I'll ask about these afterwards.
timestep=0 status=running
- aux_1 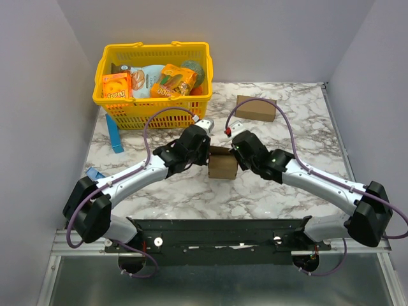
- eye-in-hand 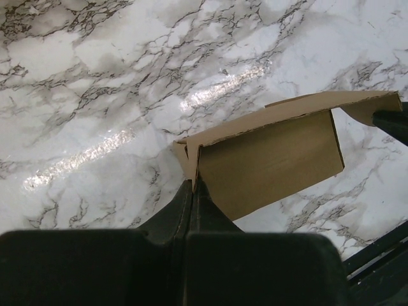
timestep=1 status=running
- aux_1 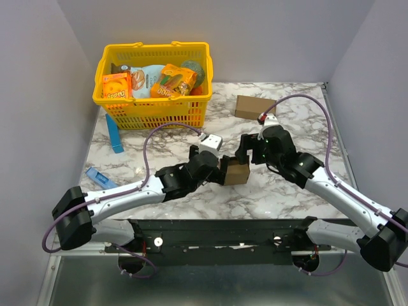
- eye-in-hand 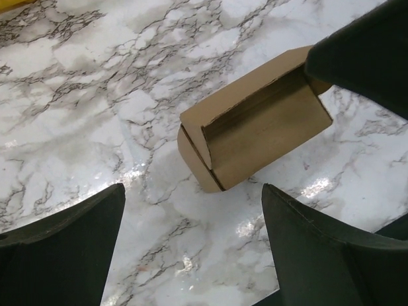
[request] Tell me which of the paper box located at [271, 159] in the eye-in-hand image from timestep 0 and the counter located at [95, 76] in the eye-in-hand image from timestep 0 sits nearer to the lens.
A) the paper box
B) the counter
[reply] A
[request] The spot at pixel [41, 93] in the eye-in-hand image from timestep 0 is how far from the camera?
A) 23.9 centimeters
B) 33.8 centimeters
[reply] A
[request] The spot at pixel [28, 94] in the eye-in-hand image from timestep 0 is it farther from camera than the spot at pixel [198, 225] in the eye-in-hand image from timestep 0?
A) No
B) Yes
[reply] B
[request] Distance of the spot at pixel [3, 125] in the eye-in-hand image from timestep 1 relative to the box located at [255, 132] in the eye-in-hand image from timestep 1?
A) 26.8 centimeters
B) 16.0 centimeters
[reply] A
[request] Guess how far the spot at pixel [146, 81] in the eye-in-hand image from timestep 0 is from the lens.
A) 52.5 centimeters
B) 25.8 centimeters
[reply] B
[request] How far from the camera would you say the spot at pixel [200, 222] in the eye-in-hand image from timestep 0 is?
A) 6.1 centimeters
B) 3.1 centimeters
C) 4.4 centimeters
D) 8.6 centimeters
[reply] D
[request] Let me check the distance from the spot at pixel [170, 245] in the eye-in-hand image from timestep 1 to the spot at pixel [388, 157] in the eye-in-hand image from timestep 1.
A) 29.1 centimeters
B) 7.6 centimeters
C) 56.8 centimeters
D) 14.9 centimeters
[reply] A
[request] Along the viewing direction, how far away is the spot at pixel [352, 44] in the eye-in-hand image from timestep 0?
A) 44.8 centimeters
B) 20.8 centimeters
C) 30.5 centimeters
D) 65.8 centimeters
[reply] C
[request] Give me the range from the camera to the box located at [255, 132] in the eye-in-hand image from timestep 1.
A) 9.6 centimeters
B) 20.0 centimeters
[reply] B
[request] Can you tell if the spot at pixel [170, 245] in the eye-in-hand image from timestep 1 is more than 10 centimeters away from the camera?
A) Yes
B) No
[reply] A
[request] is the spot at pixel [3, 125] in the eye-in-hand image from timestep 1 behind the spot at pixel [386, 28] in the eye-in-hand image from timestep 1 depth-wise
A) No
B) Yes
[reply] B
